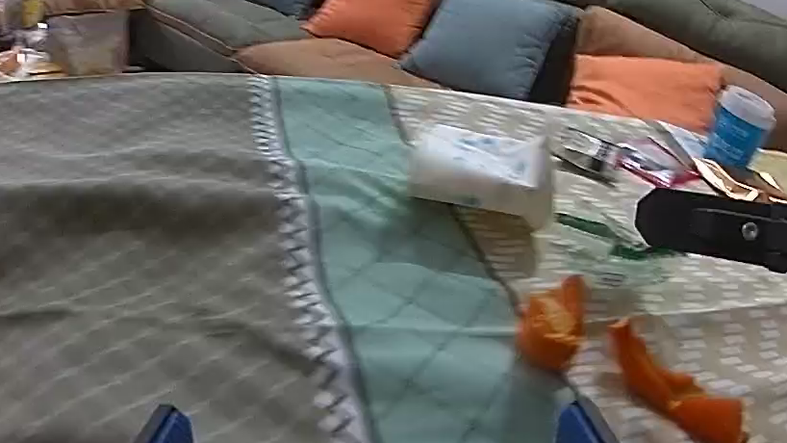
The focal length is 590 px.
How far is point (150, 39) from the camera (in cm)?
204.9
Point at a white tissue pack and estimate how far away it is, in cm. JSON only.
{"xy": [453, 165], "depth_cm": 28.5}
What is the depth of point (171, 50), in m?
1.962
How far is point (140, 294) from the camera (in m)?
0.212
